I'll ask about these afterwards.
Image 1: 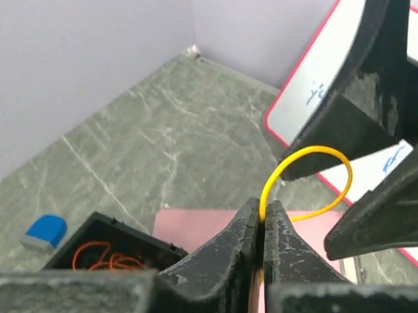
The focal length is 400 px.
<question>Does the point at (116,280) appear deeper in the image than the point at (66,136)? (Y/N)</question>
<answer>N</answer>
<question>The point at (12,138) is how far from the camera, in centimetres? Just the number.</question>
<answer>70.1</answer>
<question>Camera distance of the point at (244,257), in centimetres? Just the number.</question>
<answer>9.0</answer>
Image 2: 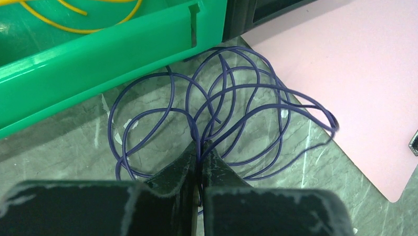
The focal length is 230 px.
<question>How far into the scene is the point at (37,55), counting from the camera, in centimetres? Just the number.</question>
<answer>7.8</answer>
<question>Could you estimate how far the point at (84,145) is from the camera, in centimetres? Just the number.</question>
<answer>12.9</answer>
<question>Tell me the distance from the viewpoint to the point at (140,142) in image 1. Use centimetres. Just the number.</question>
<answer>75.7</answer>
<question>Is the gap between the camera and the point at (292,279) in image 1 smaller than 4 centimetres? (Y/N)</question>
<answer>N</answer>
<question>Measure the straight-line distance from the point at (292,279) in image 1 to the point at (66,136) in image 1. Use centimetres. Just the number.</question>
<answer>75.1</answer>
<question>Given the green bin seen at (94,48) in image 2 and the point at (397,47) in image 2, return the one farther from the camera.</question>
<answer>point at (397,47) in image 2</answer>
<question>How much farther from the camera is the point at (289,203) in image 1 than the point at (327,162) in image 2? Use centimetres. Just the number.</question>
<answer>44.8</answer>
